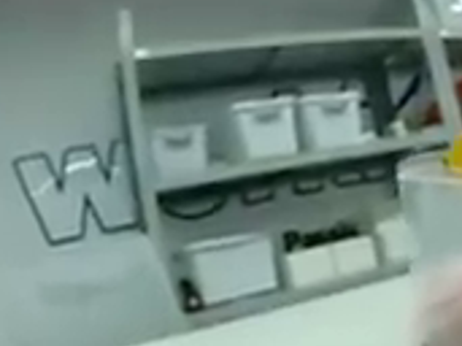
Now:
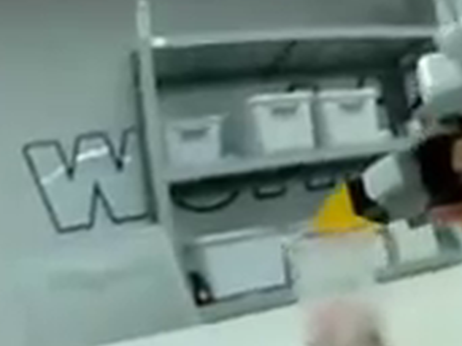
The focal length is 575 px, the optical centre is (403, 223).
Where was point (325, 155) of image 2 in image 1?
[311, 159]
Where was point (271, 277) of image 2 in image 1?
[261, 281]
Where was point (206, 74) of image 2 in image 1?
[190, 83]
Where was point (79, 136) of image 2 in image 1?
[67, 148]
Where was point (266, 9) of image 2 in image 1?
[248, 16]
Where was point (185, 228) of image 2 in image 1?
[174, 236]
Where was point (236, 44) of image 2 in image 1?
[219, 52]
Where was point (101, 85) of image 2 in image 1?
[86, 96]
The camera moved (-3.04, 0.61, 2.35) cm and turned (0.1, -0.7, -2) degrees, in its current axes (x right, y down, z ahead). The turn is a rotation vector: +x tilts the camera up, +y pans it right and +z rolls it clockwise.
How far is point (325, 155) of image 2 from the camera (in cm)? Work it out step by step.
In image 1: (311, 159)
Lens distortion: small
With the camera's turn undone = (311, 159) rotated by (-0.1, 0.7, 2) degrees = (320, 157)
Parallax in x = 320 - 325 = -5 px, too small to triangulate
Depth ≈ 237.4 cm
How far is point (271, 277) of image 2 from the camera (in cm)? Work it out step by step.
In image 1: (261, 281)
Lens distortion: small
With the camera's turn undone = (261, 281) rotated by (-0.1, 0.7, 2) degrees = (266, 277)
Parallax in x = 266 - 271 = -5 px, too small to triangulate
Depth ≈ 243.2 cm
